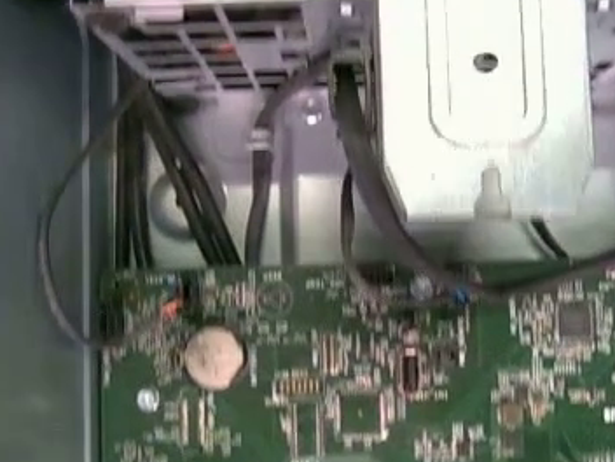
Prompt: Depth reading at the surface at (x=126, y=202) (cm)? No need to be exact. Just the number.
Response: 26

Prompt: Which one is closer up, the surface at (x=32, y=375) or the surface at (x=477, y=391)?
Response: surface at (x=32, y=375)

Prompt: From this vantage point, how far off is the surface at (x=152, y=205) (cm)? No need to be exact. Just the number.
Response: 26

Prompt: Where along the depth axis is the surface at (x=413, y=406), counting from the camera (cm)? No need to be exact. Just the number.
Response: 23

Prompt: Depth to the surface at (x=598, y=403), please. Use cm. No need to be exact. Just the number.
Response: 23

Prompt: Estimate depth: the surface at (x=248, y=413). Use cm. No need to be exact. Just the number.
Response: 24

